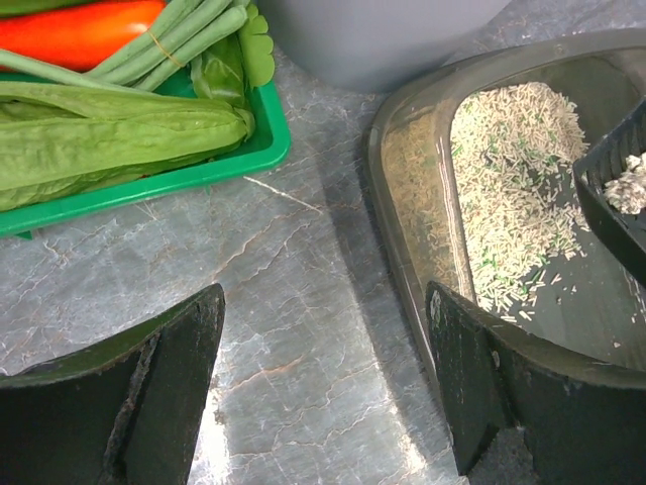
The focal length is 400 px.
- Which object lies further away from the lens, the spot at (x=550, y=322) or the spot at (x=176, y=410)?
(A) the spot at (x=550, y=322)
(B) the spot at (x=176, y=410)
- (A) the spot at (x=550, y=322)
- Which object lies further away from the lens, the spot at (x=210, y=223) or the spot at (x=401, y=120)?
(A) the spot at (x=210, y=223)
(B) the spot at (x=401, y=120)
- (A) the spot at (x=210, y=223)
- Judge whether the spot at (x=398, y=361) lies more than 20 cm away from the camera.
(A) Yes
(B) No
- (A) Yes
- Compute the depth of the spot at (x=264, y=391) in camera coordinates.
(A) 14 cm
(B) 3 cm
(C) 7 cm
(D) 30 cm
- (D) 30 cm
